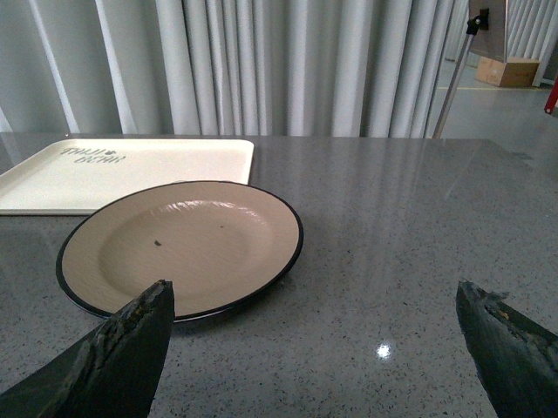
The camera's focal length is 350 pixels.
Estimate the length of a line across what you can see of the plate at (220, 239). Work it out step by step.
Physical span ≈ 21.0 cm
Edge pixels: (60, 251), (300, 251)
Apparent span = 300 − 60 = 240 px
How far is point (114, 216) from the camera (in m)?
0.36
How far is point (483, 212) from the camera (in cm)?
46.9
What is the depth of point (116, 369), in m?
0.07
